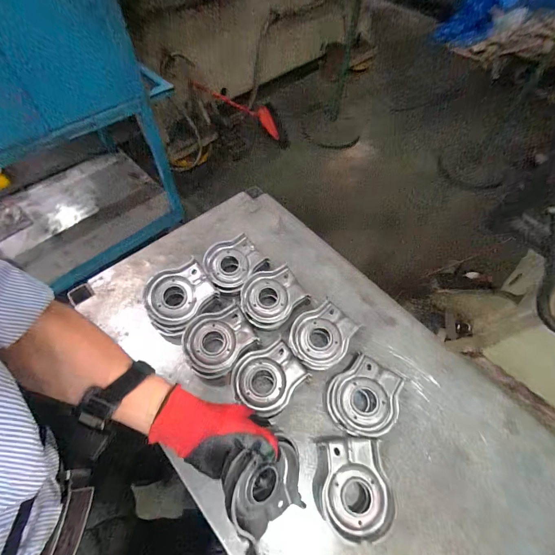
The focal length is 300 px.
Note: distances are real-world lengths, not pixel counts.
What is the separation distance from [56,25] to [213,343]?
3.414 ft

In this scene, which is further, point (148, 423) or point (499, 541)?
point (499, 541)

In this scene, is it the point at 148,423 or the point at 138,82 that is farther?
the point at 138,82

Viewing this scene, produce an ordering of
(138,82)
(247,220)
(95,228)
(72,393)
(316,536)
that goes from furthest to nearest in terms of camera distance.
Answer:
(95,228) > (138,82) > (247,220) > (316,536) > (72,393)

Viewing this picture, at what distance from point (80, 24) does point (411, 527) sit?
1.427 m

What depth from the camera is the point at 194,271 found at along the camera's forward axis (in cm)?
58.1

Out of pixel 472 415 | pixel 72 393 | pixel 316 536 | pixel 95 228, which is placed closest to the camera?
pixel 72 393

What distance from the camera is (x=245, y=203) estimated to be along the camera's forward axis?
0.767 meters

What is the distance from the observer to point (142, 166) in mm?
1629

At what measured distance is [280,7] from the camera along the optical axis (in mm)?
1681

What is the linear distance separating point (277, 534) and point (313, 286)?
1.384ft

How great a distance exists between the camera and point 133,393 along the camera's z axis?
1.077ft

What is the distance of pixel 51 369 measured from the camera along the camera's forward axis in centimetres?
30.2

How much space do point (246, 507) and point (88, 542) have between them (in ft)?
0.638

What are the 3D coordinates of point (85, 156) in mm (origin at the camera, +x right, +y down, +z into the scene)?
(-1035, -651, 1597)

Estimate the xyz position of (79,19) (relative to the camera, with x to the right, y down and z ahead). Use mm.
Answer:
(-574, -749, 859)

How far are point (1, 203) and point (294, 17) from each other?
1.821 meters

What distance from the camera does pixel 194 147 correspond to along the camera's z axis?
1.928m

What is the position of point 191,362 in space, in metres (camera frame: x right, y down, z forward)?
(-0.154, 0.151, 0.528)

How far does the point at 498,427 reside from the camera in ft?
1.670

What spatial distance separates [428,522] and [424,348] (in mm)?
273

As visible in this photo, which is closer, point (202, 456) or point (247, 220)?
point (202, 456)

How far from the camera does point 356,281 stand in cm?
64.6
